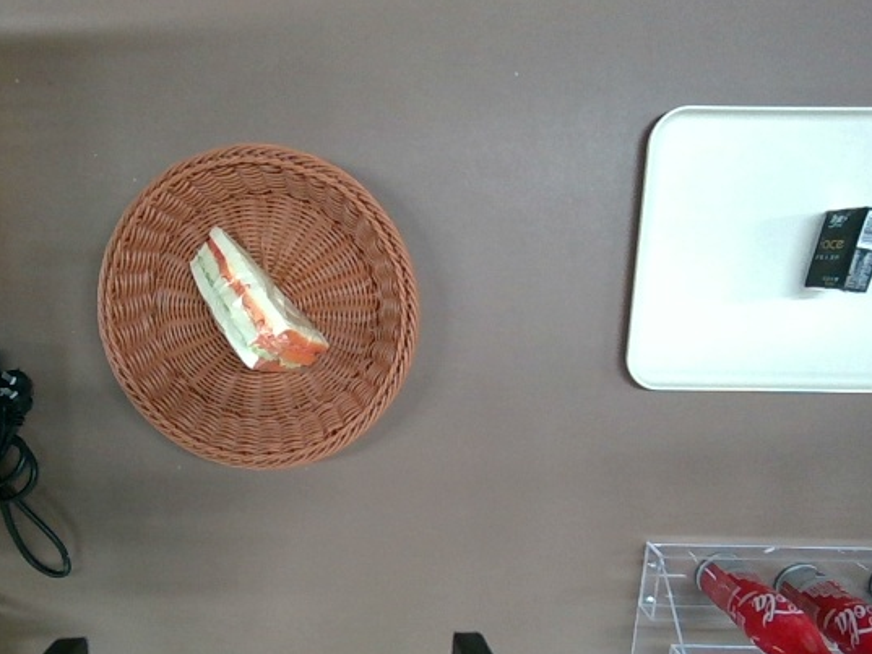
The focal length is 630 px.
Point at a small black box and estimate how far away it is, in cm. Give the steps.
Location: (843, 250)
Edges: (839, 289), (847, 210)
Size in pixels = √((847 − 839)² + (289 − 210)²) = 79 px
Physical size ≈ 7.3 cm
Distance = focal length × physical size / size in pixels = 630 × 7.3 / 79 = 58.2 cm
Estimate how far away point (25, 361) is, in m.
0.644
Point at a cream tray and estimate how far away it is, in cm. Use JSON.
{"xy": [731, 253], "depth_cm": 60.3}
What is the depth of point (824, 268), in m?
0.587
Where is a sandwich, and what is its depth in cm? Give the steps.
Location: (254, 302)
Edges: (222, 333), (273, 286)
Size in pixels = √((273 − 222)² + (333 − 286)²) = 69 px
Physical size ≈ 6.0 cm
Distance = focal length × physical size / size in pixels = 630 × 6.0 / 69 = 54.8 cm
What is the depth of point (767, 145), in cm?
58.1
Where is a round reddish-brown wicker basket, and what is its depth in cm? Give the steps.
Location: (358, 335)
Edges: (258, 145), (258, 468)
Size in pixels = 468 − 145 = 323 px
Physical size ≈ 29.3 cm
Distance = focal length × physical size / size in pixels = 630 × 29.3 / 323 = 57.1 cm
